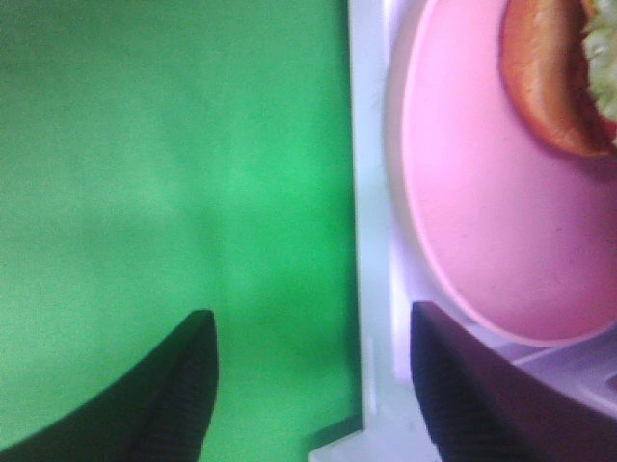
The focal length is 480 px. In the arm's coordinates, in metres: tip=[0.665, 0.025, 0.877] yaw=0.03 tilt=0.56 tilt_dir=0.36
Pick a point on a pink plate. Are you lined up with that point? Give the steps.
Pink plate: pixel (482, 211)
Spot straight below the gripper: (174, 241)
Offset right in the picture ≈ 0.129 m
Offset up in the picture ≈ 0.012 m
Picture right, in the arm's axes = (cos(yaw), sin(yaw)) = (cos(0.03), sin(0.03)) = (1.000, 0.030)
Picture up, in the arm's axes = (-sin(yaw), cos(yaw)) = (-0.030, 1.000)
Move = offset right × picture right + offset up × picture up = 0.129 × (1.000, 0.030) + 0.012 × (-0.030, 1.000) = (0.129, 0.016) m
Goal = tip + move = (0.665, 0.025) + (0.129, 0.016) = (0.794, 0.041) m
Distance to move = √(0.129² + 0.016²) = 0.130 m
Lined up (within 0.02 m)? 0.130 ≥ 0.02, so no
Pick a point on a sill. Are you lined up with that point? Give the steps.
Sill: pixel (371, 240)
Spot straight below the gripper: (174, 241)
Offset right in the picture ≈ 0.080 m
Offset up in the picture ≈ 0.000 m
Picture right, in the arm's axes = (cos(yaw), sin(yaw)) = (cos(0.03), sin(0.03)) = (1.000, 0.030)
Picture up, in the arm's axes = (-sin(yaw), cos(yaw)) = (-0.030, 1.000)
Move = offset right × picture right + offset up × picture up = 0.080 × (1.000, 0.030) + 0.000 × (-0.030, 1.000) = (0.080, 0.002) m
Goal = tip + move = (0.665, 0.025) + (0.080, 0.002) = (0.745, 0.027) m
Distance to move = √(0.080² + 0.002²) = 0.080 m
Lined up (within 0.02 m)? 0.080 ≥ 0.02, so no
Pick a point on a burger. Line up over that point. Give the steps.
Burger: pixel (549, 76)
Spot straight below the gripper: (174, 241)
Offset right in the picture ≈ 0.144 m
Offset up in the picture ≈ 0.073 m
Picture right, in the arm's axes = (cos(yaw), sin(yaw)) = (cos(0.03), sin(0.03)) = (1.000, 0.030)
Picture up, in the arm's axes = (-sin(yaw), cos(yaw)) = (-0.030, 1.000)
Move = offset right × picture right + offset up × picture up = 0.144 × (1.000, 0.030) + 0.073 × (-0.030, 1.000) = (0.142, 0.077) m
Goal = tip + move = (0.665, 0.025) + (0.142, 0.077) = (0.807, 0.102) m
Distance to move = √(0.142² + 0.077²) = 0.162 m
Already lined up (within 0.02 m)? 0.162 ≥ 0.02, so no
